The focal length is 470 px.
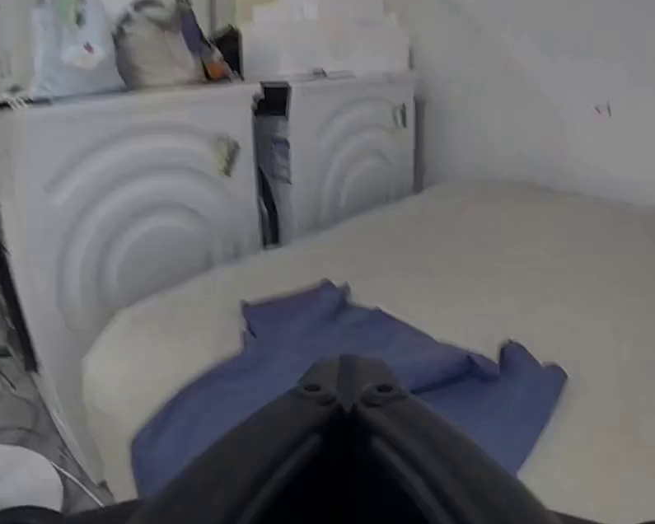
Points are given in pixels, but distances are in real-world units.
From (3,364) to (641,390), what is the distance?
5.628 feet

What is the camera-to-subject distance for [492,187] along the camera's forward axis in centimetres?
130.0

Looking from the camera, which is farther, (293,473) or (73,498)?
(73,498)

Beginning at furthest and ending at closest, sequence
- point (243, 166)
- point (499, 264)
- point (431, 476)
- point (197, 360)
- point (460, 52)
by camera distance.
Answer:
point (460, 52) > point (243, 166) > point (499, 264) > point (197, 360) > point (431, 476)

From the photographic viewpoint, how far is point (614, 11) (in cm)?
100.8

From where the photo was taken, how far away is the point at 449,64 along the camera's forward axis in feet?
4.743

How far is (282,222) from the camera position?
1.204 metres

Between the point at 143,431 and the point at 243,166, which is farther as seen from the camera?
the point at 243,166

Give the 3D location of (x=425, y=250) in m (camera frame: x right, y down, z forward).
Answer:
(0.196, -0.021, 0.928)

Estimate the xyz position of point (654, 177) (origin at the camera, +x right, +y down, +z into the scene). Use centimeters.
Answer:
(91.9, -19.8, 109.0)

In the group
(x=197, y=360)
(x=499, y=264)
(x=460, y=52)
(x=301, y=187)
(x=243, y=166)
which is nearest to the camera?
(x=197, y=360)

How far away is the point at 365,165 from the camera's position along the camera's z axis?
1324mm

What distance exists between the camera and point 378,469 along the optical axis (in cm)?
8.3

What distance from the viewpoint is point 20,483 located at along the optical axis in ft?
2.979

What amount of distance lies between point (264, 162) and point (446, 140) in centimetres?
72.1

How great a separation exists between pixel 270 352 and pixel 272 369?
4.2 centimetres

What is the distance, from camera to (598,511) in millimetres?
355

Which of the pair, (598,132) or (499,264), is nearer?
(499,264)

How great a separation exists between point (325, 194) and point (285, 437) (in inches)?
45.83

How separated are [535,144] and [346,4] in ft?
2.368

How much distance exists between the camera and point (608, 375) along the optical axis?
524mm

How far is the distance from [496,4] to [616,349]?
1170 millimetres

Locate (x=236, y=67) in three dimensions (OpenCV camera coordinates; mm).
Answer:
(-251, -515, 1165)
